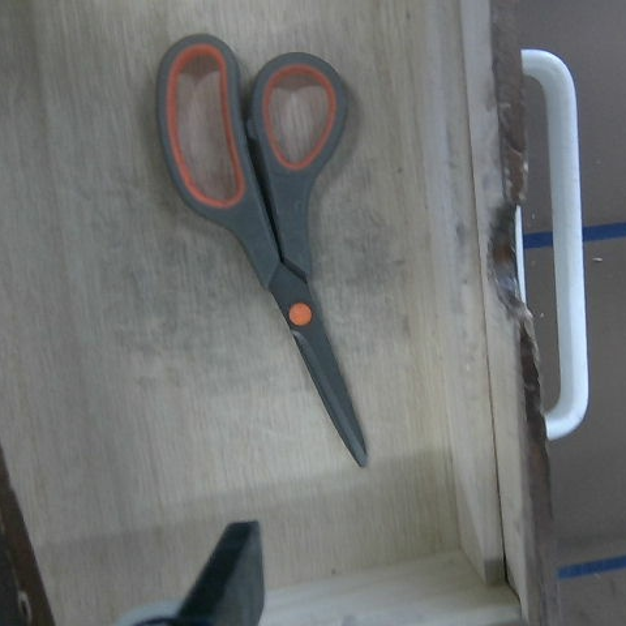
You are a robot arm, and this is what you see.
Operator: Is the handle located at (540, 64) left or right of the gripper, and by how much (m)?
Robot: Should be 0.044 m right.
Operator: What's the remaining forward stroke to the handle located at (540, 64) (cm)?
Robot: Something like 9.5 cm.
